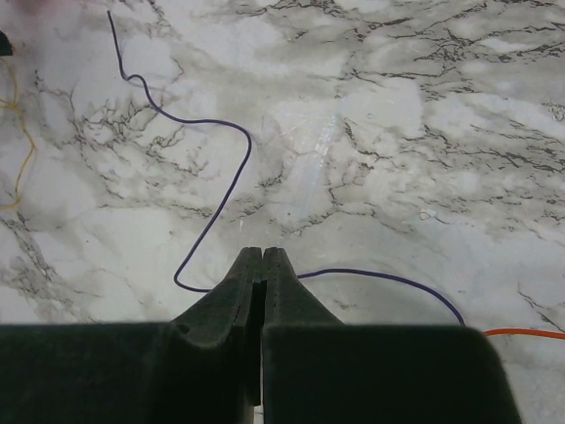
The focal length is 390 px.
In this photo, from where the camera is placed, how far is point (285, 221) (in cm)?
21.3

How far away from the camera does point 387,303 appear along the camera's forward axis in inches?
7.40

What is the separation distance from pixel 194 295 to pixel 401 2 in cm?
20.0

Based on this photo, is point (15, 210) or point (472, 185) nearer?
point (472, 185)

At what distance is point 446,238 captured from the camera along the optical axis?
178 mm

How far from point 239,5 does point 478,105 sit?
15.1cm

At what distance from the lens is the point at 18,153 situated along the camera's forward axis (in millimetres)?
322

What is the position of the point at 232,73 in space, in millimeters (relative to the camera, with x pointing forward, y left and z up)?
(232, 31, 84)

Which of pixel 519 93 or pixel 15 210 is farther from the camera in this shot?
pixel 15 210

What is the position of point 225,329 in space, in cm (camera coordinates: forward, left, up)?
(7.3, 1.1, -2.2)

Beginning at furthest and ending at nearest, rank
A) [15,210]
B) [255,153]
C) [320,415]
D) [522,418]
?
[15,210] > [255,153] > [522,418] > [320,415]

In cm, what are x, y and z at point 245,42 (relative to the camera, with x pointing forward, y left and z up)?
(22.9, 2.2, 10.2)

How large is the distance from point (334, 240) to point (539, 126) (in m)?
0.10

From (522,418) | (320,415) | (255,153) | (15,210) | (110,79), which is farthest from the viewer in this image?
(15,210)

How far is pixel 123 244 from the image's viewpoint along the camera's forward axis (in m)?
0.27

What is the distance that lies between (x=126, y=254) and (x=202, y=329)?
0.694 feet

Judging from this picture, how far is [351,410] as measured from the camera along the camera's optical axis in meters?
0.03

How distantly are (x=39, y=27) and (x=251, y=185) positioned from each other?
0.25m

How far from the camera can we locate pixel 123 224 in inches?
10.45

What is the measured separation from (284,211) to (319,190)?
0.075ft

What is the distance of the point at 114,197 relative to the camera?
0.27 meters

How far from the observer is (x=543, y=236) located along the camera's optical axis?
0.16m

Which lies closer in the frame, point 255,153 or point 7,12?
point 255,153
